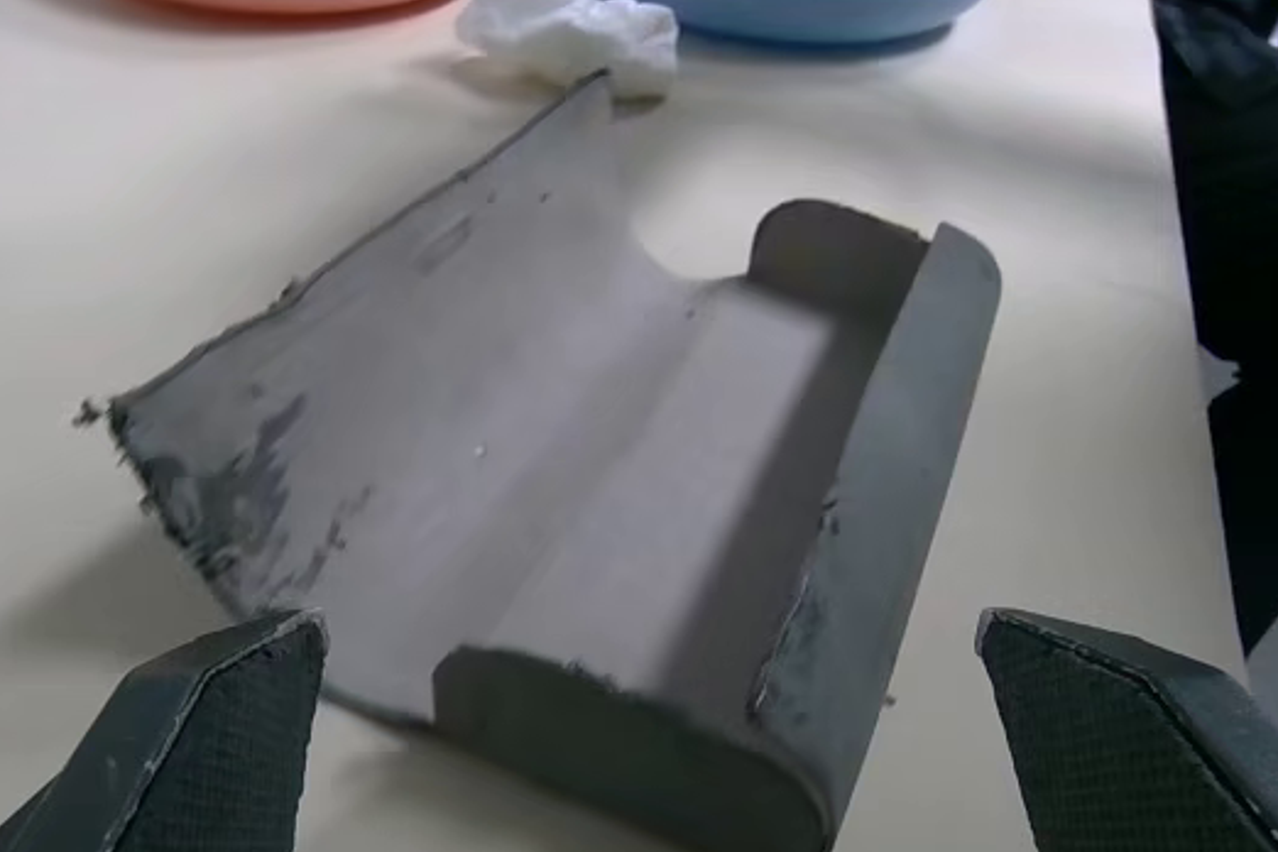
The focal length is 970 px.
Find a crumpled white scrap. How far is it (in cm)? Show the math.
Position in the image: (559, 25)
Edge pixels: (462, 10), (675, 46)
Span in pixels = sqrt((675 - 462)^2 + (46 - 10)^2) = 216 px
Real span ≈ 7.5 cm
Depth = focal length * real span / span in pixels = 970 * 7.5 / 216 = 33.7 cm
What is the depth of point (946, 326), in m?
0.193
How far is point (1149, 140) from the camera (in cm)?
34.8
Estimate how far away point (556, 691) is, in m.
0.129
